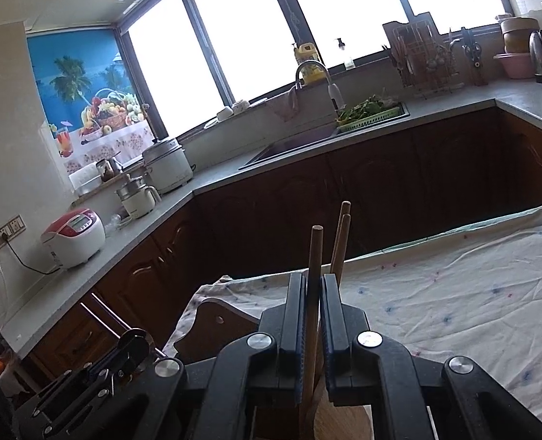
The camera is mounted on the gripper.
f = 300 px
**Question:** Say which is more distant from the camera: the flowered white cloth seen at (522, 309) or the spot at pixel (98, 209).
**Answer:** spot at pixel (98, 209)

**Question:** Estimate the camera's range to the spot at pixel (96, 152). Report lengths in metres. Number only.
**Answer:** 1.71

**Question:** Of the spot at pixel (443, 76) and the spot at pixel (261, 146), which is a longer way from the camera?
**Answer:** spot at pixel (261, 146)

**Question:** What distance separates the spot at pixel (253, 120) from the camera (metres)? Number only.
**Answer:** 1.77

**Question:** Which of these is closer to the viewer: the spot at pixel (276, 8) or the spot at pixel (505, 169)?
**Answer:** spot at pixel (505, 169)

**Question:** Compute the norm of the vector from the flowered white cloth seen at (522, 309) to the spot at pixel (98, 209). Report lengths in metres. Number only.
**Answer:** 1.82

